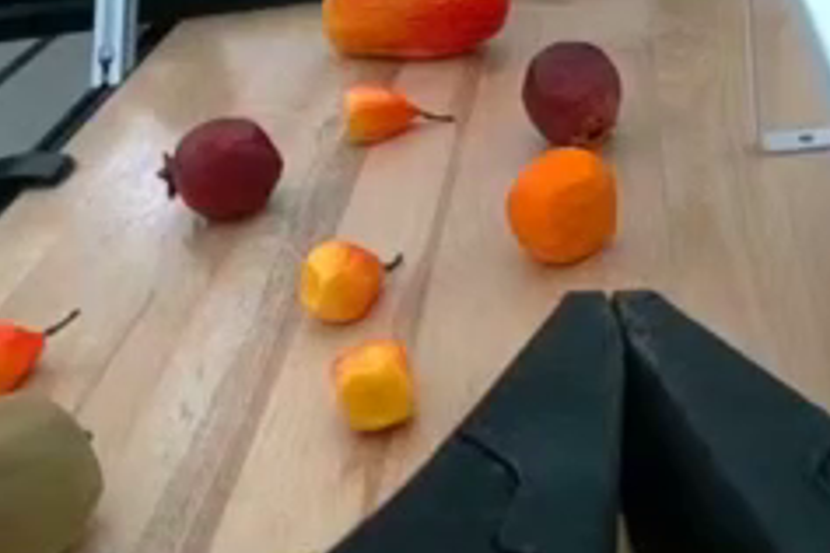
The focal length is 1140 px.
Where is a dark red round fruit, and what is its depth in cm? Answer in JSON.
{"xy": [222, 169], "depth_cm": 50.0}
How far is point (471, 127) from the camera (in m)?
0.565
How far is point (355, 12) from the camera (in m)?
0.649
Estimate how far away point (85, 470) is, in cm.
33.9
